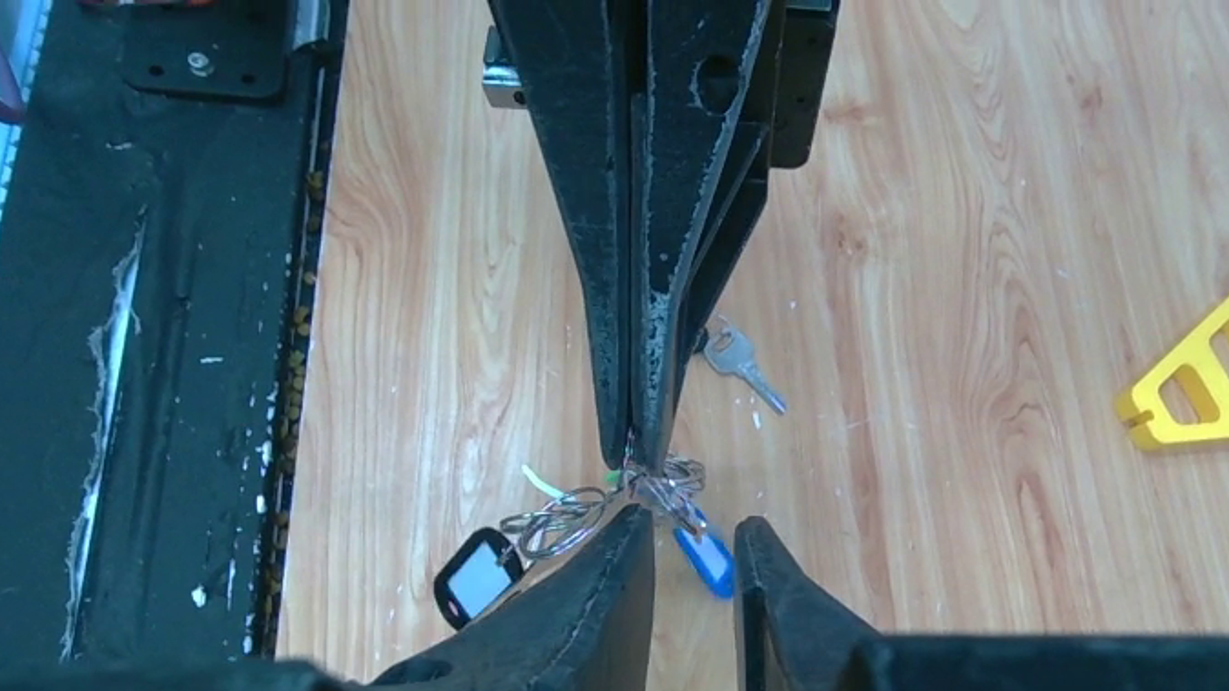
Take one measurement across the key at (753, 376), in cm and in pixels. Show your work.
True size ≈ 5.2 cm
Endpoints: (713, 336), (784, 407)
Size in pixels = √((784 - 713)² + (407 - 336)²) = 100 px
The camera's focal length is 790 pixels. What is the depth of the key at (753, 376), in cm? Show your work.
Depth = focal length × true size / size in pixels = 790 × 5.2 / 100 = 41.1 cm
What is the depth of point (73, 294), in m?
0.34
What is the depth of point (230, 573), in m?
0.32
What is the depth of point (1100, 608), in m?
0.40
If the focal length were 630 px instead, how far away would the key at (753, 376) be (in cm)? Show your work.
Depth = focal length × true size / size in pixels = 630 × 5.2 / 100 = 32.8 cm
